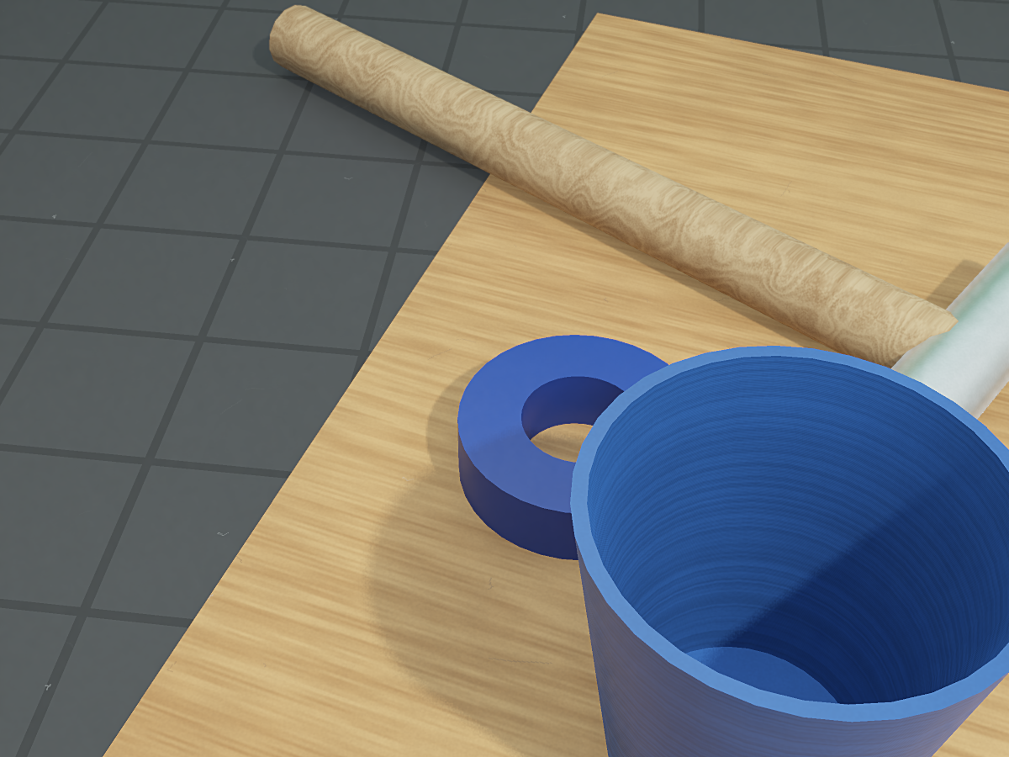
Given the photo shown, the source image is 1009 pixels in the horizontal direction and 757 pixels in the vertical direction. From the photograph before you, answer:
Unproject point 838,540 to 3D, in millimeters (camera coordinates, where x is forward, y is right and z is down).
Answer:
(272, 73, 35)

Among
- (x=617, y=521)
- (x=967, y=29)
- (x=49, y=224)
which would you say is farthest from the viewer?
(x=967, y=29)

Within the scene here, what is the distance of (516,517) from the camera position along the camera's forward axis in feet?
1.047

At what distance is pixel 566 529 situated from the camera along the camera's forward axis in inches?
12.41

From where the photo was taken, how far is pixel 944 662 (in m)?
0.246

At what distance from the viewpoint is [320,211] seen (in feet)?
1.411

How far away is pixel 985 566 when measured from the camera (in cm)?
23.6

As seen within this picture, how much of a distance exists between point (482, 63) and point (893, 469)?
29.9cm

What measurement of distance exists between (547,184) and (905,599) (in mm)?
202

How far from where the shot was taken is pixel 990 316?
35.3 cm

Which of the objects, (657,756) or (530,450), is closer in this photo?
(657,756)

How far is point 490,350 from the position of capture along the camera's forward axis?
380 mm

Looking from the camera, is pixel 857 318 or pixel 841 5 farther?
pixel 841 5

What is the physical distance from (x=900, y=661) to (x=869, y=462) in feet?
0.146

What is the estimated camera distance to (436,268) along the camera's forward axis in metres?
0.408

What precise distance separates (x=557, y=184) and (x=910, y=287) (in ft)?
0.391

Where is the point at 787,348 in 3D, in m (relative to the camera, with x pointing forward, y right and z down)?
(0.252, 0.057, -0.006)
